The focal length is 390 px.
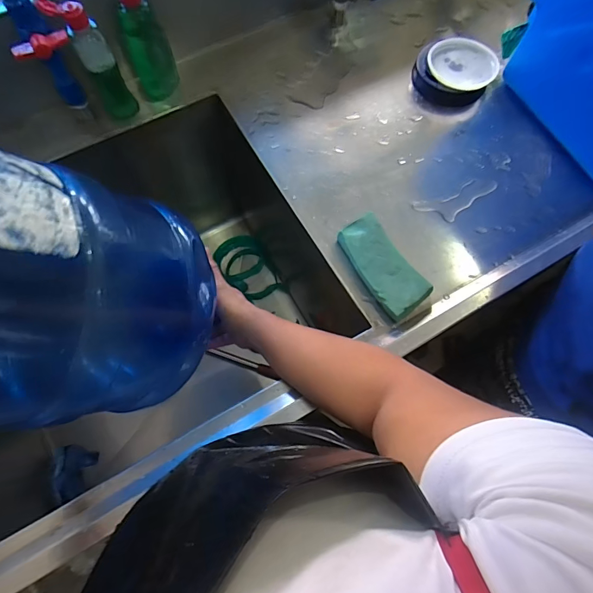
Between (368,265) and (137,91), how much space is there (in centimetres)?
46.1

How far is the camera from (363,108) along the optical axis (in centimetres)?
62.6

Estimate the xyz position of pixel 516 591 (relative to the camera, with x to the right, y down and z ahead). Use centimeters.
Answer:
(7.6, 10.2, 13.5)

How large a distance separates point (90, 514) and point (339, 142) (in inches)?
23.20

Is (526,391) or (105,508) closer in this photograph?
(105,508)

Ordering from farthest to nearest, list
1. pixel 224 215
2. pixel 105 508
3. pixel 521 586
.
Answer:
pixel 224 215
pixel 105 508
pixel 521 586

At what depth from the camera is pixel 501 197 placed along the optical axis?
0.58 metres

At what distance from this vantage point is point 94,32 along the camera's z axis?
0.51 metres

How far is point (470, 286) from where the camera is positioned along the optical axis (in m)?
0.52

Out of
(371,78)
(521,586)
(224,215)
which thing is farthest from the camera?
(224,215)

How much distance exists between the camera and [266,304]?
35.18 inches

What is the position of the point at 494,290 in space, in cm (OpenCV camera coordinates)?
(26.2, -0.8, 51.3)

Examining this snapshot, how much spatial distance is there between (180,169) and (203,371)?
0.49 meters

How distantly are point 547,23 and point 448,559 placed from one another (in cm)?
64.6

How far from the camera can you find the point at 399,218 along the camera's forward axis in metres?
0.57

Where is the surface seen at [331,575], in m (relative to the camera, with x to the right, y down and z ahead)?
(0.015, 0.116, 0.161)

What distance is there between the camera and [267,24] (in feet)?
2.29

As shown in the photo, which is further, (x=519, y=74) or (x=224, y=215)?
(x=224, y=215)

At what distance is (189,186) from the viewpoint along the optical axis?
97.9 cm

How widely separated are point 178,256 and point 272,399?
20.4 cm

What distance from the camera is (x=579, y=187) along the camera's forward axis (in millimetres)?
573

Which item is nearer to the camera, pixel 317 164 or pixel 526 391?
pixel 526 391

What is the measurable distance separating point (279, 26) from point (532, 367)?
691 mm
